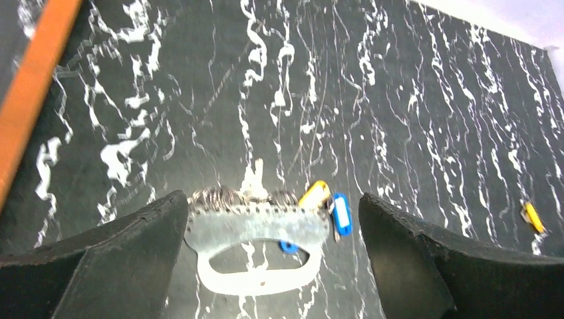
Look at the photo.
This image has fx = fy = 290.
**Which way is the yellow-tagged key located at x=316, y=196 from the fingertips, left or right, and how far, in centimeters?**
right 4.6 centimeters

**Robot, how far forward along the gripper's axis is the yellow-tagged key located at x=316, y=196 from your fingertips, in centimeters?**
9.5 centimeters

